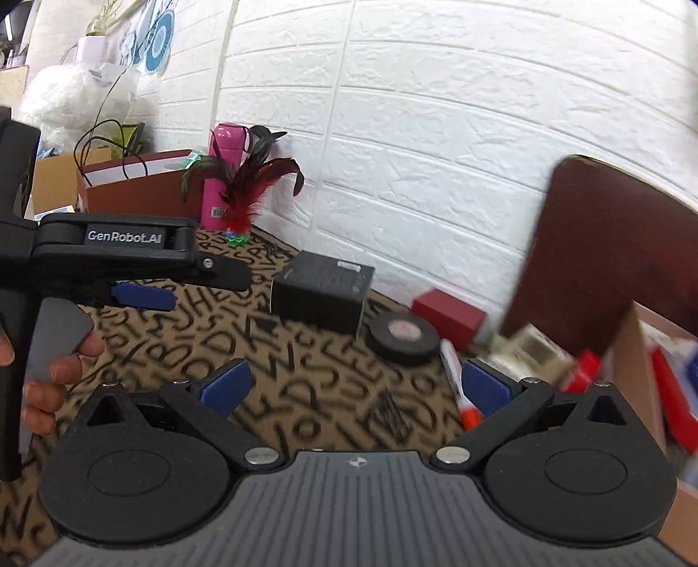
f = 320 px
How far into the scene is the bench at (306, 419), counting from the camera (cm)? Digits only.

23.5

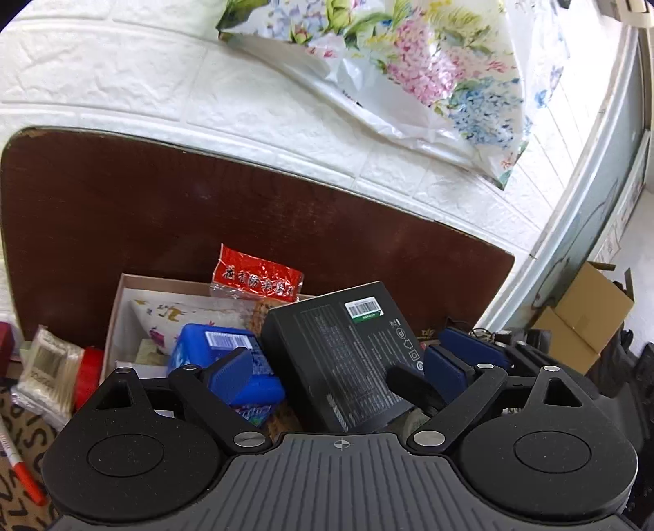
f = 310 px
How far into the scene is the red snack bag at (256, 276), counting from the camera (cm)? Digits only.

26.0

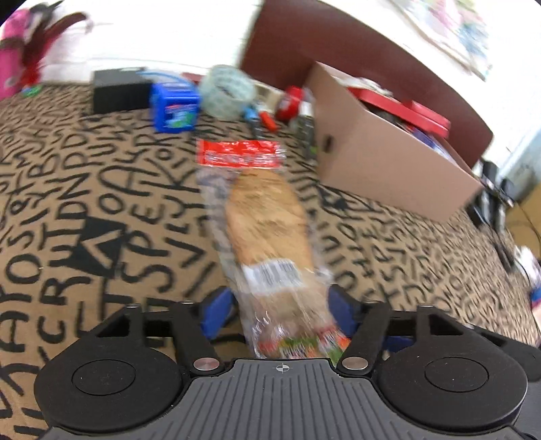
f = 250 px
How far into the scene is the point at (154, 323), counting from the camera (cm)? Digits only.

8.0

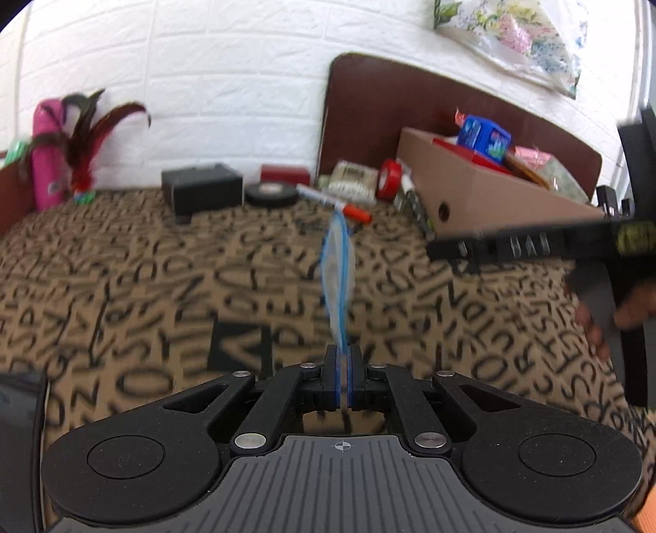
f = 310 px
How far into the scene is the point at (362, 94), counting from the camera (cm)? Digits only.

45.9

